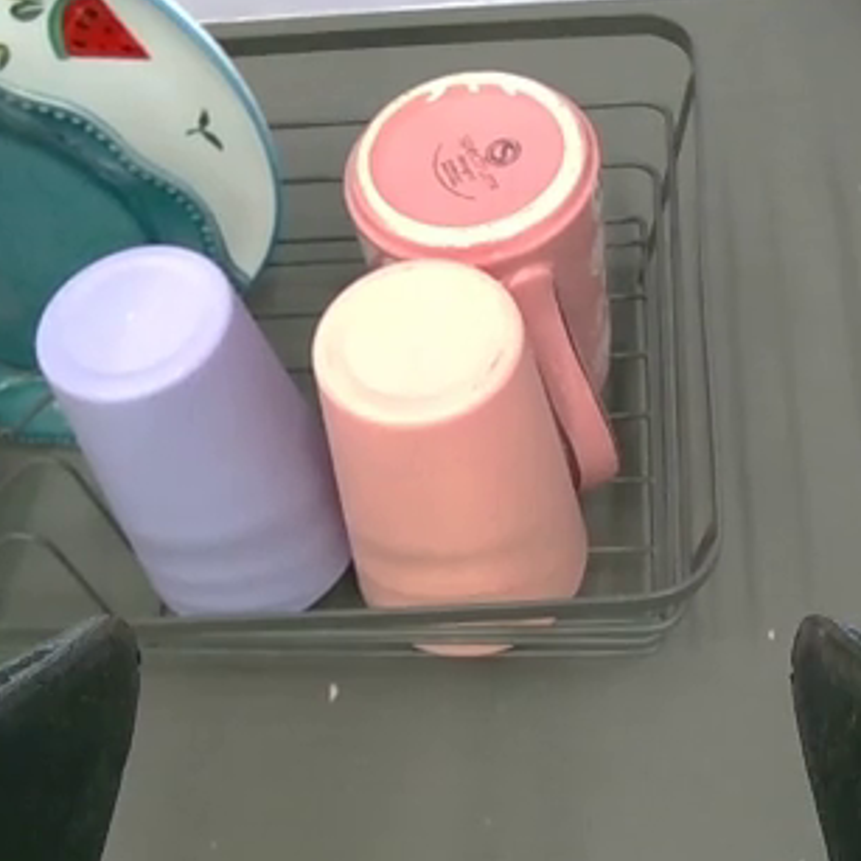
is the dish rack at (32, 559) left or right of the cup in this picture? Left
With the gripper fingers opening to 44 mm, is the cup too wide to fit between them? Yes
